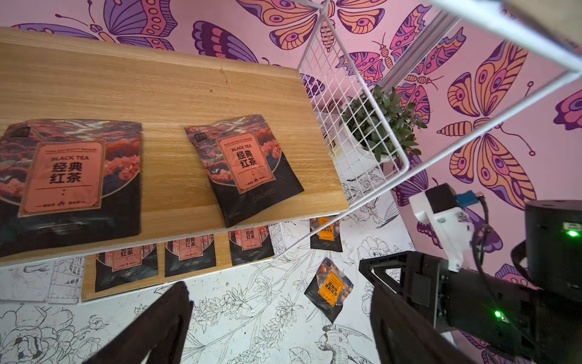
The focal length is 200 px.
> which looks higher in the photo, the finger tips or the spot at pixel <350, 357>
the finger tips
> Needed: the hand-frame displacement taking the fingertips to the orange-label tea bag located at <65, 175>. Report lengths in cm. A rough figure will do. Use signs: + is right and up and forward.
-14, +3, +6
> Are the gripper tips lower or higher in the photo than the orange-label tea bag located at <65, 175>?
lower
